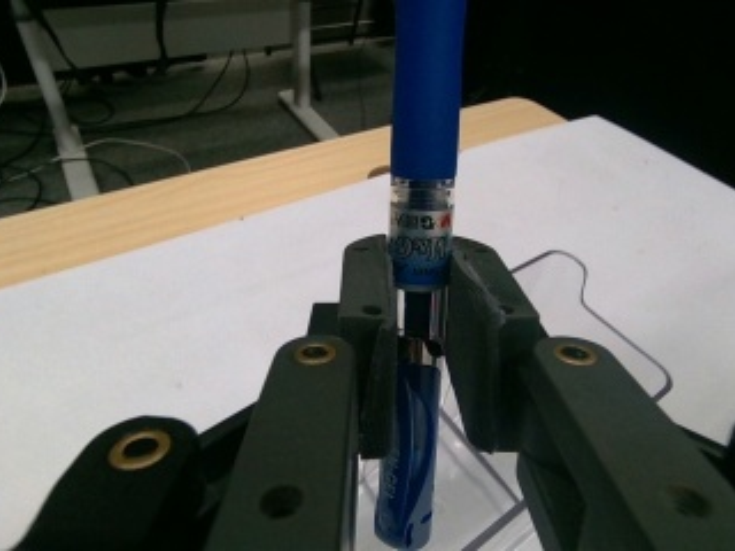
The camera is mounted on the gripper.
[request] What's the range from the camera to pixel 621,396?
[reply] 6.4 centimeters
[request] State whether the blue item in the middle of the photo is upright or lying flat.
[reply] It is upright.
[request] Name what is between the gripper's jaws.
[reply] A blue pen with a printed label is between the gripper's jaws.
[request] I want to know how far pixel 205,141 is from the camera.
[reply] 164.8 centimeters
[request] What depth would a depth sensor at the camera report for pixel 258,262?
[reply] 31.8 centimeters
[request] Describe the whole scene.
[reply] A dark gripper with brass-coloured rings at its joints is positioned around a blue pen above a white-covered table with a light wood edge. A clear plastic item lies on the table behind and beneath the gripper. In the dim background there are pale furniture legs and loose cables on the floor.
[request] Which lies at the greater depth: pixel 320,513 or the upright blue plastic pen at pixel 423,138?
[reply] The upright blue plastic pen at pixel 423,138
